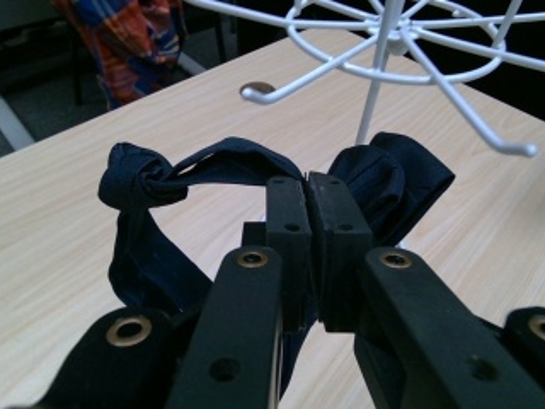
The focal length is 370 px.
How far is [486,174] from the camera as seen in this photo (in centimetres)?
41.9

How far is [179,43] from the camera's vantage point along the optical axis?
108.3cm

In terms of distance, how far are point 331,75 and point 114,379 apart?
1.788 feet

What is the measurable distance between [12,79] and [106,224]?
1744mm

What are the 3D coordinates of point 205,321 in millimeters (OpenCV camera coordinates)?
(-11, 19, 59)

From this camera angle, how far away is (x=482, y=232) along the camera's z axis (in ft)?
1.19

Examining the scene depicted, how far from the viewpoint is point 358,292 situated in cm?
8.3

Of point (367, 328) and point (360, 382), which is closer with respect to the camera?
point (367, 328)

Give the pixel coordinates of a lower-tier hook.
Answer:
(462, 109)

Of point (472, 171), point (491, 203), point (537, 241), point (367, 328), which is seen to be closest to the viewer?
point (367, 328)

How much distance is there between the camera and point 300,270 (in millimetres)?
84

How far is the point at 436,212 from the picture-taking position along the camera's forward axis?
376 millimetres

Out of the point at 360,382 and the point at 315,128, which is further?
the point at 315,128

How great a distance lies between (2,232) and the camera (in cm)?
33.1

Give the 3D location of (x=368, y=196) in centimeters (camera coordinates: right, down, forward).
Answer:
(3.3, -0.3, 12.8)

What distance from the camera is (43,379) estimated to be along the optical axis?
0.25 m

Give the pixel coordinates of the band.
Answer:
(147, 171)

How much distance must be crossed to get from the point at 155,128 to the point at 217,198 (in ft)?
0.44
